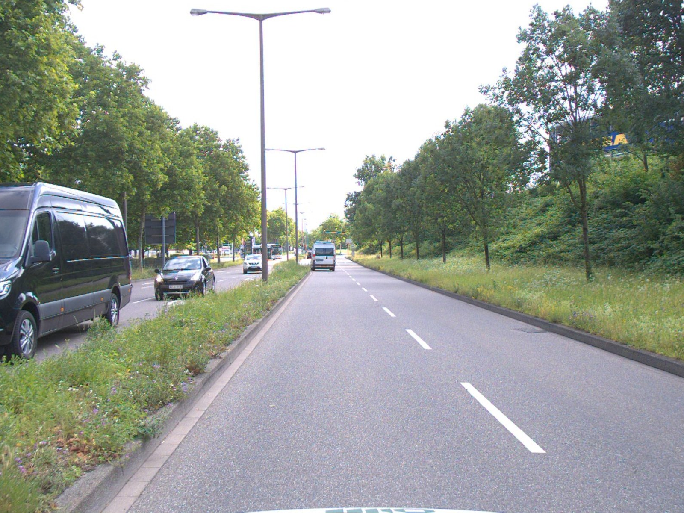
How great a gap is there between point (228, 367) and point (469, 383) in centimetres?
318

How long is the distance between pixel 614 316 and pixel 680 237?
37.4ft

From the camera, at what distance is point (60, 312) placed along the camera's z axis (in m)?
10.8

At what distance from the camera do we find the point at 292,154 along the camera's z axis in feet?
201

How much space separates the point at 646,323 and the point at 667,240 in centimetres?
1378

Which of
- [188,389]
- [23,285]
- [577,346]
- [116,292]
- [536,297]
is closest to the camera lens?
[188,389]

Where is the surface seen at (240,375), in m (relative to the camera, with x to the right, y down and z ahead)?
(-1.31, 1.45, 8.88)

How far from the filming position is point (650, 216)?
25647 millimetres

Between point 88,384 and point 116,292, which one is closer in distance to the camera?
point 88,384

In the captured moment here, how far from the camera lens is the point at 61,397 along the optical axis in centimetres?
544

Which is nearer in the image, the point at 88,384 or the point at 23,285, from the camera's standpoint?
the point at 88,384

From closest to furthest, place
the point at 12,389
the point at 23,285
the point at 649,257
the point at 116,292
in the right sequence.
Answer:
the point at 12,389 → the point at 23,285 → the point at 116,292 → the point at 649,257

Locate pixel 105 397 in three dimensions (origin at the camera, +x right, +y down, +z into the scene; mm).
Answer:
(-2042, 1159, 5980)

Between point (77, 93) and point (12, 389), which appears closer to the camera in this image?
point (12, 389)

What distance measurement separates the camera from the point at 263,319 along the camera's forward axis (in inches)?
578

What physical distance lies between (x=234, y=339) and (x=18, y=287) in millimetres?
3280

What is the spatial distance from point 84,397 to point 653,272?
56.1 ft

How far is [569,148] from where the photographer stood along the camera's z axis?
23.5m

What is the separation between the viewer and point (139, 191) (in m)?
42.7

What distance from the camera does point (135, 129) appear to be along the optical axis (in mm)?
38743

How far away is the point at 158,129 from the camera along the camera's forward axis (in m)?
41.2

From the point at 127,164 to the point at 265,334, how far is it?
93.3ft

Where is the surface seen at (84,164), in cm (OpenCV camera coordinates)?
(-1369, -468, 3669)
